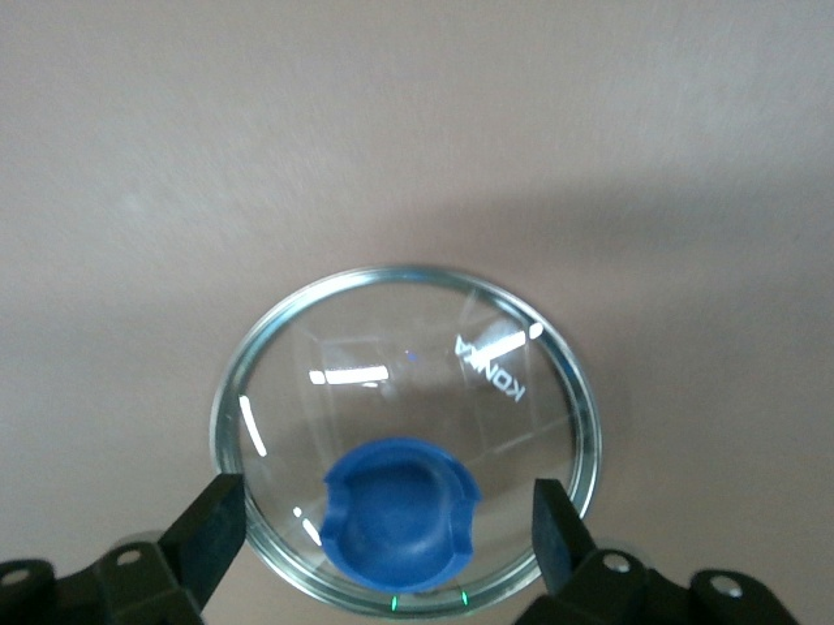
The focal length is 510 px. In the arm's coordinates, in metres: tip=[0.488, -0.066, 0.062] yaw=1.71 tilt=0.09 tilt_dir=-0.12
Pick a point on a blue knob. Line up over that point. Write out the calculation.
Blue knob: at (398, 509)
Spot straight below the gripper: (392, 489)
Gap right in the image: about 0.002 m
Gap up in the image: about -0.007 m
Image right, in the arm's axes = (cos(yaw), sin(yaw)) = (cos(1.71), sin(1.71)) = (-0.139, 0.990)
Image up, in the arm's axes = (-sin(yaw), cos(yaw)) = (-0.990, -0.139)
Move = gap right * image right + gap up * image up = 0.002 * (-0.139, 0.990) + (-0.007) * (-0.990, -0.139) = (0.007, 0.003) m
Target = tip + move = (0.488, -0.066) + (0.007, 0.003) = (0.495, -0.063) m
Length of the move = sqrt(0.007^2 + 0.003^2) = 0.008 m
Lined up before the move (within 0.02 m)? 0.008 < 0.02, so yes
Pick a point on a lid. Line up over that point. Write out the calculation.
Lid: at (405, 378)
Spot straight below the gripper: (392, 489)
Gap right in the image: about 0.003 m
Gap up in the image: about 0.026 m
Image right, in the arm's axes = (cos(yaw), sin(yaw)) = (cos(1.71), sin(1.71)) = (-0.139, 0.990)
Image up, in the arm's axes = (-sin(yaw), cos(yaw)) = (-0.990, -0.139)
Move = gap right * image right + gap up * image up = 0.003 * (-0.139, 0.990) + 0.026 * (-0.990, -0.139) = (-0.026, -0.001) m
Target = tip + move = (0.488, -0.066) + (-0.026, -0.001) = (0.462, -0.067) m
Length of the move = sqrt((-0.026)^2 + (-0.001)^2) = 0.026 m
Lined up before the move (within 0.02 m)? 0.026 >= 0.02, so no
